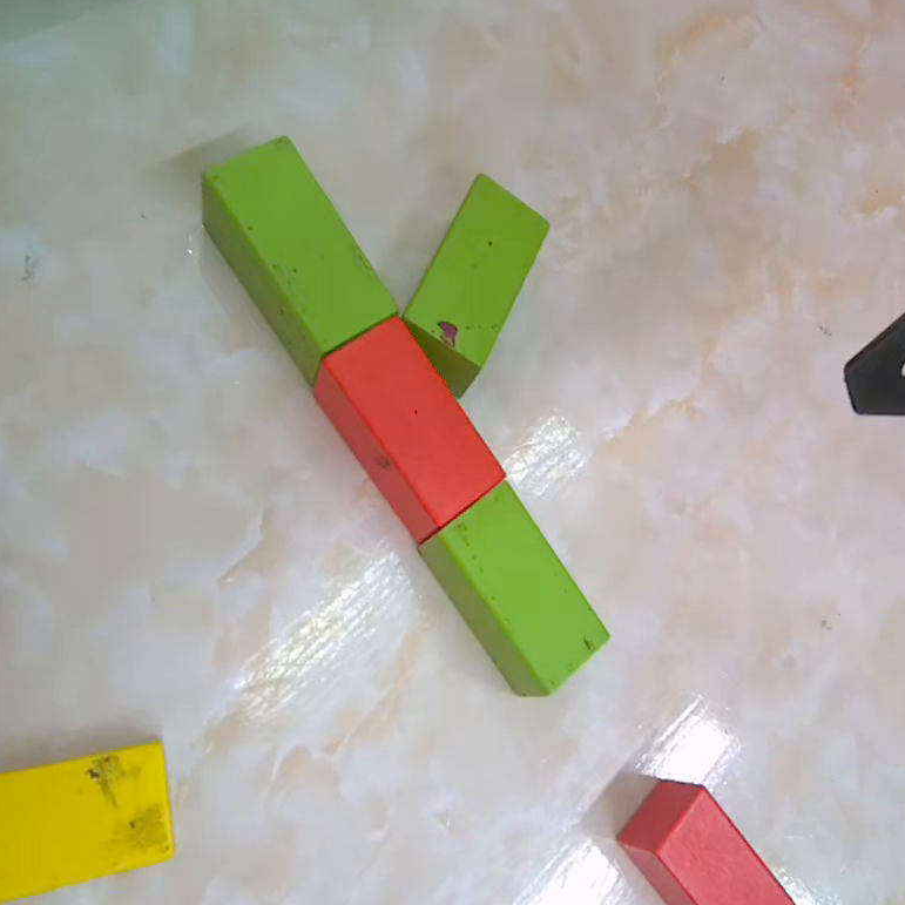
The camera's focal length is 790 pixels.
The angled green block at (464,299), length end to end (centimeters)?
6.3

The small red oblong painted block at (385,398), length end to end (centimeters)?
5.9

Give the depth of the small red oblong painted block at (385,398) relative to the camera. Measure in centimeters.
24.3

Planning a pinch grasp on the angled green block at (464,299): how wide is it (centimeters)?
2.9

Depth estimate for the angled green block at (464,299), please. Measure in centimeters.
25.8

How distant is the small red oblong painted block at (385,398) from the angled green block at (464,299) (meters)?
0.043

